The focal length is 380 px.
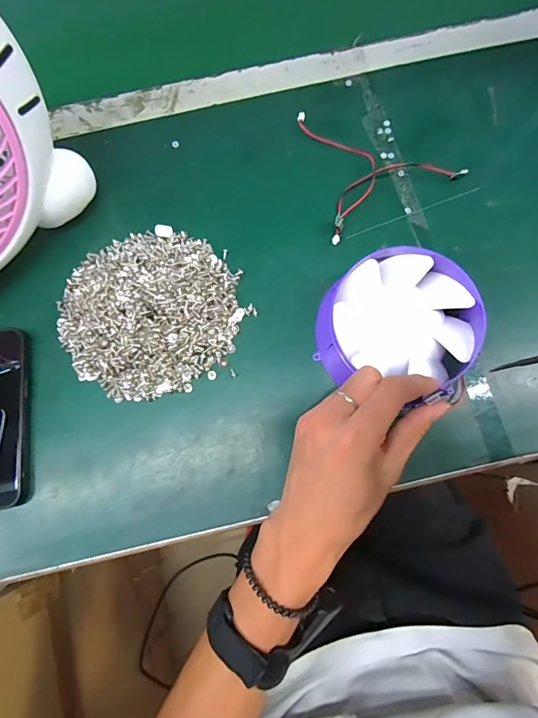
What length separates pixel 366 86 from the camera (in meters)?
0.38

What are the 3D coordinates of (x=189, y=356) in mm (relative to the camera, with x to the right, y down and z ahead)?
(-68, -2, 329)

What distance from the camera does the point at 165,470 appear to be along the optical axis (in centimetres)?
31.4

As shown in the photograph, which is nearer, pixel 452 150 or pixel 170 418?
pixel 170 418

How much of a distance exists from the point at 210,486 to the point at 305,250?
0.721 feet

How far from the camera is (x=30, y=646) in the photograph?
41.6 cm

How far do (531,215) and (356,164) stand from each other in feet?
0.55

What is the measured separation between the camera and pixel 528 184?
36.0 cm

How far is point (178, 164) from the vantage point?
374mm

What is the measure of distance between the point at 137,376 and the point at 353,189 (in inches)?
10.14

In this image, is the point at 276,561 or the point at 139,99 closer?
the point at 276,561

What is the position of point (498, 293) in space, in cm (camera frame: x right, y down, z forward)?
(20.2, -5.8, 33.9)

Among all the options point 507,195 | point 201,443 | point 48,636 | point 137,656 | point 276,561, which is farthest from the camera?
point 137,656

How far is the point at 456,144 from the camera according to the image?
0.37m

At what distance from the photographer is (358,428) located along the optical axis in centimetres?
23.0

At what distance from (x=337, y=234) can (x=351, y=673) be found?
1.368ft

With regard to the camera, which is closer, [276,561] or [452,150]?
[276,561]

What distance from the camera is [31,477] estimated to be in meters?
0.32

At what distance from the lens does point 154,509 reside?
0.31 metres

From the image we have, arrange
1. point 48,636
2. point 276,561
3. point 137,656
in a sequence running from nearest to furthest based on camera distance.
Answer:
point 276,561
point 48,636
point 137,656

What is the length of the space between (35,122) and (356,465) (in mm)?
332

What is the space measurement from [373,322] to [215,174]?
0.697 ft

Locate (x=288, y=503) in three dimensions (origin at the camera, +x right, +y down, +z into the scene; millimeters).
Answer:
(14, 103, 275)
